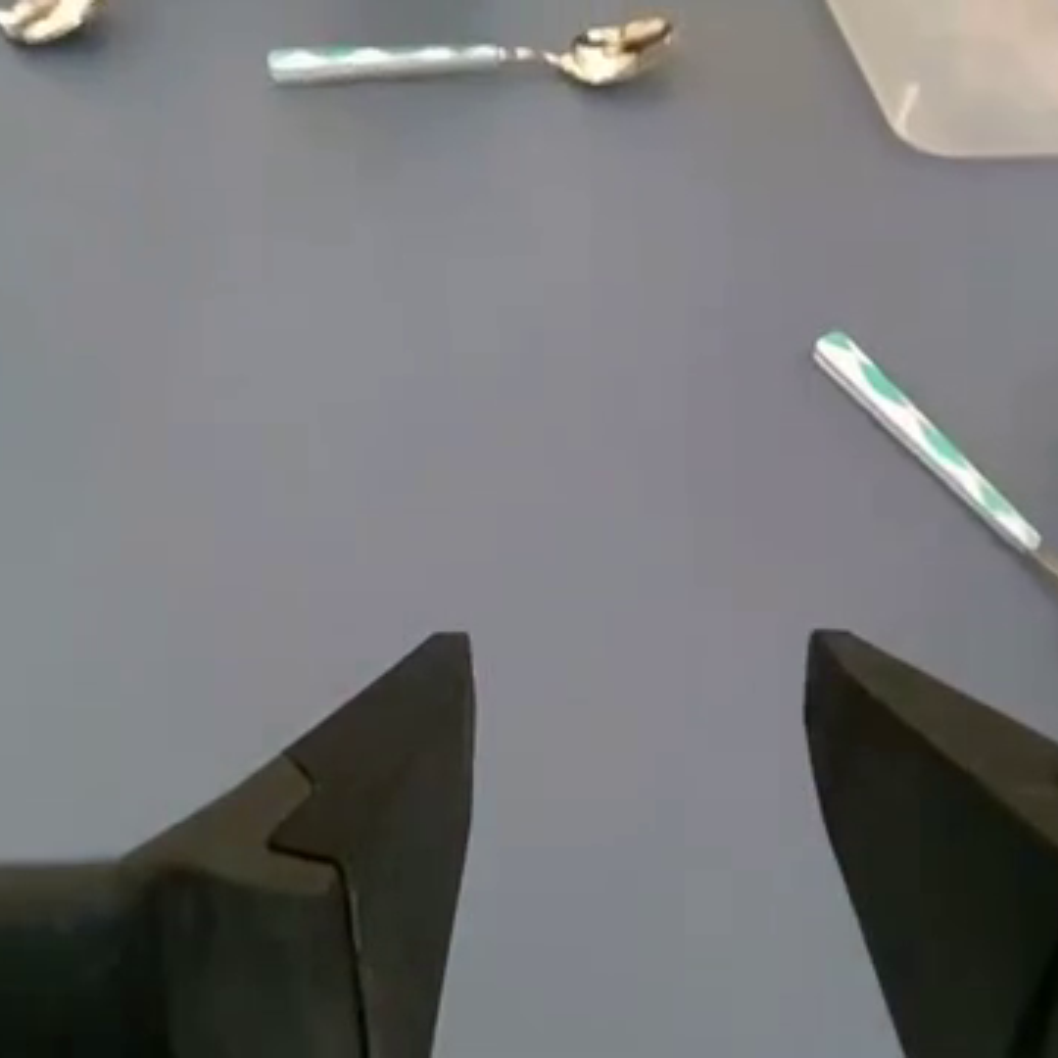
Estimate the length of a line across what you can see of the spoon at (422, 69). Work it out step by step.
Actual span ≈ 17.2 cm
Endpoints: (281, 82), (668, 47)
Apparent span = √((668 - 281)² + (82 - 47)²) = 389 px
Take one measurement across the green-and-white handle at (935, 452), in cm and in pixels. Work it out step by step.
Actual span ≈ 9.9 cm
Endpoints: (822, 339), (1034, 551)
Apparent span = √((1034 - 822)² + (551 - 339)²) = 300 px
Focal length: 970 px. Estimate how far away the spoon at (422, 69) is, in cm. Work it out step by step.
Depth = focal length × actual span / apparent span = 970 × 17.2 / 389 = 42.9 cm
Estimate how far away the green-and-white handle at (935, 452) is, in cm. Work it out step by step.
Depth = focal length × actual span / apparent span = 970 × 9.9 / 300 = 32.0 cm
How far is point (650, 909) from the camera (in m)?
0.25
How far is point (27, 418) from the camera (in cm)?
31.8
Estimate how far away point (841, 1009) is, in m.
0.24
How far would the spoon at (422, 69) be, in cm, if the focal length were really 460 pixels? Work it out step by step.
Depth = focal length × actual span / apparent span = 460 × 17.2 / 389 = 20.3 cm
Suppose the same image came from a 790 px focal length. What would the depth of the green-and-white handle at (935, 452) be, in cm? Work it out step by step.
Depth = focal length × actual span / apparent span = 790 × 9.9 / 300 = 26.1 cm
